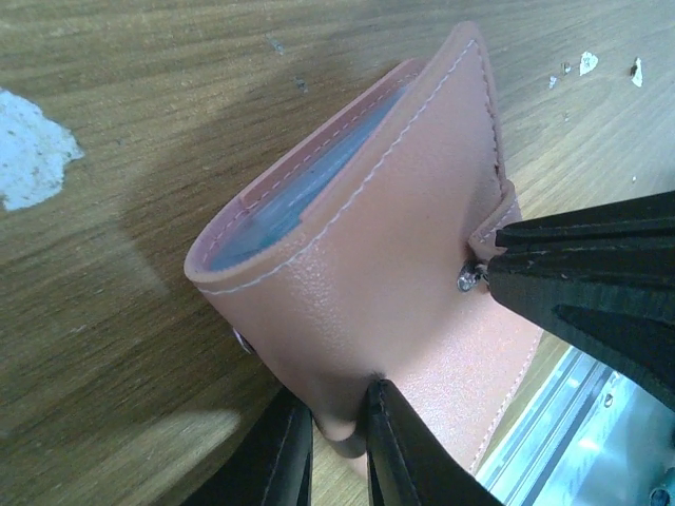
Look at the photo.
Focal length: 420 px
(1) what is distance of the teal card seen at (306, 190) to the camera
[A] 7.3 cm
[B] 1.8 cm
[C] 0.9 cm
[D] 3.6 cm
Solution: A
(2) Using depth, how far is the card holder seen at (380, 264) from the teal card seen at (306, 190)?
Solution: 1.9 cm
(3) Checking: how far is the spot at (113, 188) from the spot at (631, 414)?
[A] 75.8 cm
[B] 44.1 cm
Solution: B
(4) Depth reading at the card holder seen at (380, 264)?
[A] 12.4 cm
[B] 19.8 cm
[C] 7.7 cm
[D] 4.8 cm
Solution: C
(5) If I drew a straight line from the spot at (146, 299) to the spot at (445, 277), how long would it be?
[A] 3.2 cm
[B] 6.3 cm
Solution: B
